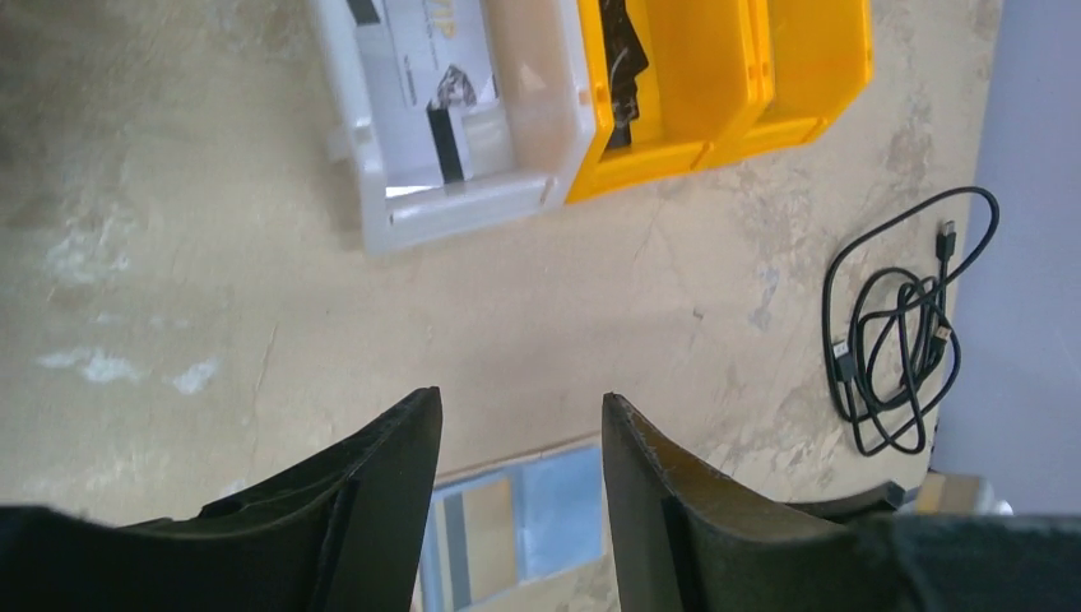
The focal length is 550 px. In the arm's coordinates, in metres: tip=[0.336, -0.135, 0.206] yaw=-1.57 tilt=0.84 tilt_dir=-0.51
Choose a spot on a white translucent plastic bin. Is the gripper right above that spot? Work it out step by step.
White translucent plastic bin: pixel (534, 26)
Going straight down, the gripper lands at: (369, 311)
Gap right in the picture ~ 0.075 m
Gap up in the picture ~ 0.153 m
Picture right, in the arm's axes = (cos(yaw), sin(yaw)) = (cos(-1.57), sin(-1.57)) = (0.001, -1.000)
Picture up, in the arm's axes = (-sin(yaw), cos(yaw)) = (1.000, 0.001)
Move = gap right * picture right + gap up * picture up = 0.075 * (0.001, -1.000) + 0.153 * (1.000, 0.001) = (0.153, -0.075) m
New position = tip + move = (0.336, -0.135) + (0.153, -0.075) = (0.489, -0.210) m
Length of the move = sqrt(0.153**2 + (-0.075)**2) = 0.170 m
Lined up (within 0.02 m)? 0.170 >= 0.02, so no
